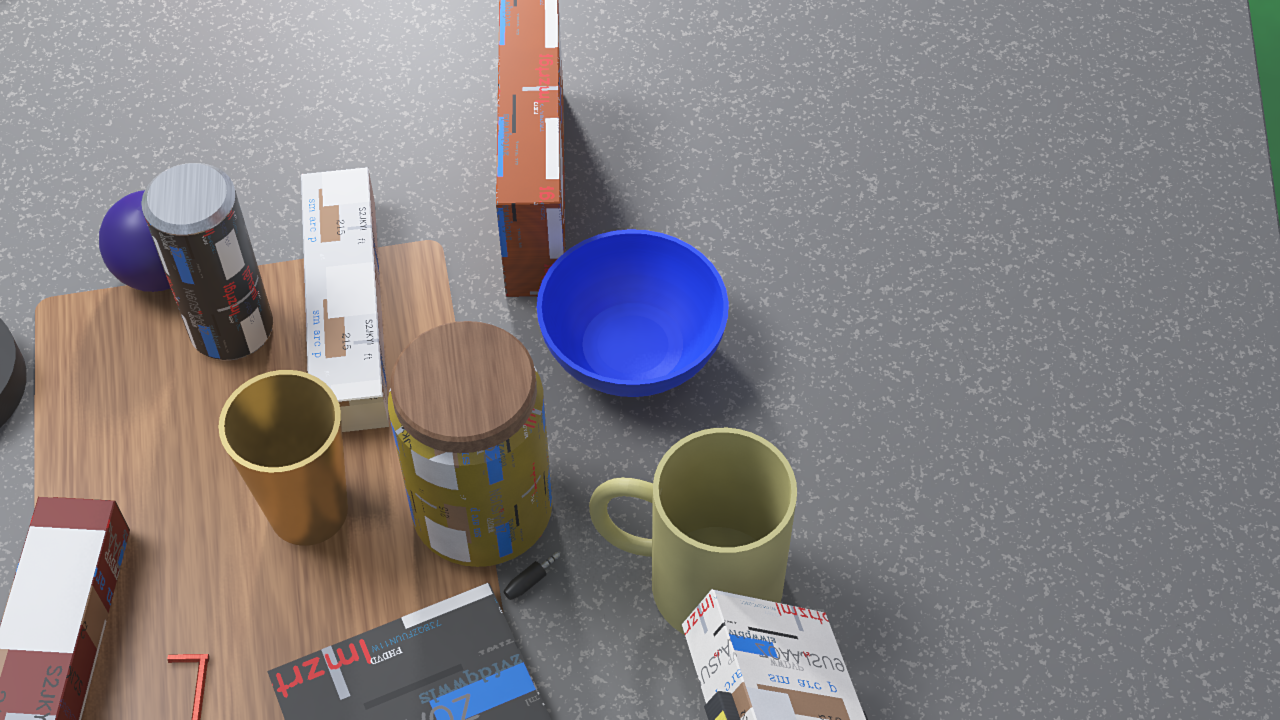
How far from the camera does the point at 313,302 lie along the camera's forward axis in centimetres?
107.7

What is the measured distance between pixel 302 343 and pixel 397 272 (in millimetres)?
79

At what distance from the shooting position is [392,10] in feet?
4.166

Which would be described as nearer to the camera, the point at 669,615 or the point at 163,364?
the point at 669,615

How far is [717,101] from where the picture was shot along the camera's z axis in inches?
48.03

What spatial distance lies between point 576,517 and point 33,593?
0.306 m

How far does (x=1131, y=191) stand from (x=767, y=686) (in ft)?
1.625

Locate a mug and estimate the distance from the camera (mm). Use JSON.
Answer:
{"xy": [710, 509], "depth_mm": 1008}

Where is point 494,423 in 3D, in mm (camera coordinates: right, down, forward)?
(-75, 33, 905)

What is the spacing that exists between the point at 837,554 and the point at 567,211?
0.304 meters

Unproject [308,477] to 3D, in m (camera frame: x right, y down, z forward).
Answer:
(-0.180, 0.064, 0.949)

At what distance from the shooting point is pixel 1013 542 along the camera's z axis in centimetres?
102.4

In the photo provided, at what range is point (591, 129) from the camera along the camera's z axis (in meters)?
1.205

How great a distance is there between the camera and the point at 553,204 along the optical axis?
104.8 centimetres

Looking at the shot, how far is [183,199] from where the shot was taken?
99.5 cm

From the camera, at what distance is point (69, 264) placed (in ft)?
3.738

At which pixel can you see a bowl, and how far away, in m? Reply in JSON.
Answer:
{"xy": [632, 312], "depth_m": 1.113}

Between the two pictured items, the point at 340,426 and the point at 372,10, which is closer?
the point at 340,426

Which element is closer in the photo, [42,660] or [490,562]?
[42,660]
